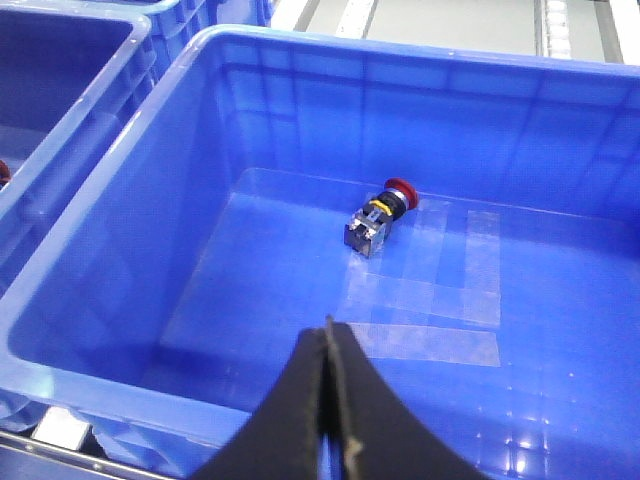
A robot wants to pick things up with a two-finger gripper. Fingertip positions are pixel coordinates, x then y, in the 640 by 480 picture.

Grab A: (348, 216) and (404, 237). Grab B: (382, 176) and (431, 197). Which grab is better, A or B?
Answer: A

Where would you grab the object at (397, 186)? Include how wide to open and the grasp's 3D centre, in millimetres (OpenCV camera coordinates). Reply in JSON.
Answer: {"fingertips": [[354, 210], [405, 234]], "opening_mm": 56, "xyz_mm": [61, -6, 479]}

